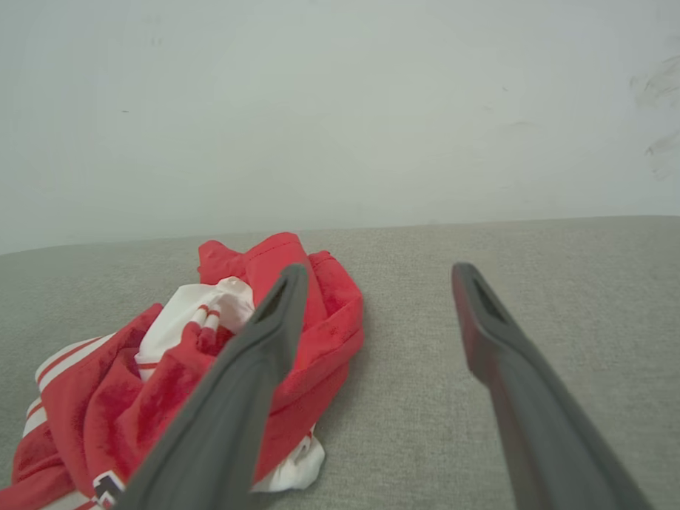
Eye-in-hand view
For my depth test, please say which of the garment near <186, 376> and point <527, 468> is the farther object.
garment near <186, 376>
Does point <114, 403> or point <541, 173> sit farther from the camera?
point <541, 173>
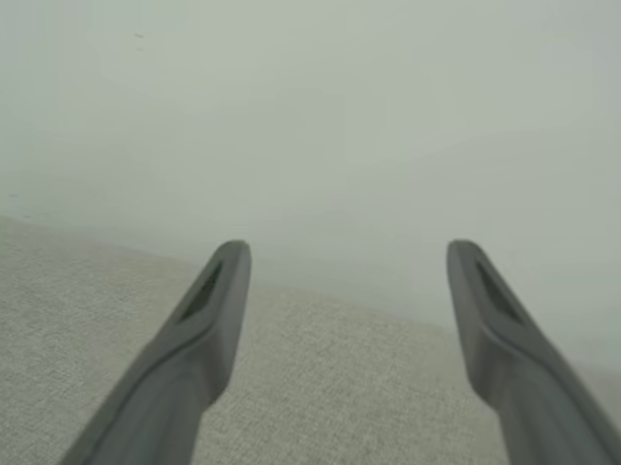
For my depth test, please say which of point <95, 351> and the pale wall near <408, 70> is the farther object.
pale wall near <408, 70>
Does point <480, 358> or point <91, 308> sit farther from the camera?
point <91, 308>
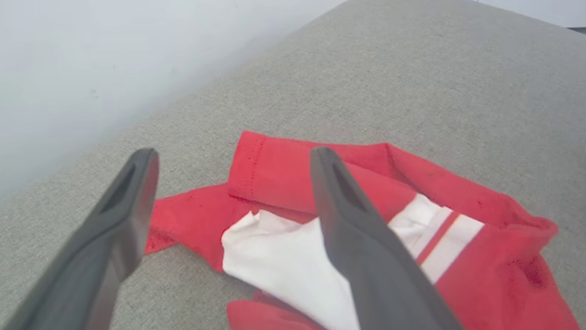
For my depth test, please say which of point <200, 163> and the garment near <494, 302> is the farther object.
point <200, 163>
Does point <86, 101> or point <304, 306> sit farther from the camera?
point <86, 101>
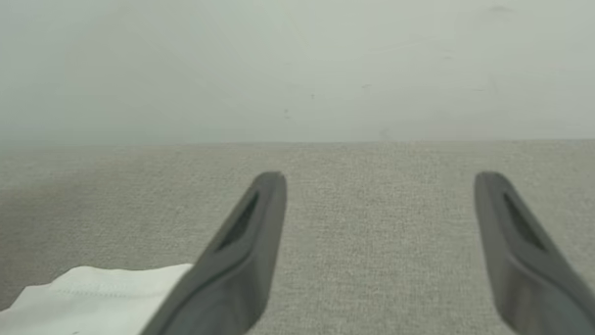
For my depth test, please say which of point <425, 297> and point <344, 52> is the farther object.
point <344, 52>
Does point <404, 317> or point <111, 51> sit farther from the camera?
point <111, 51>
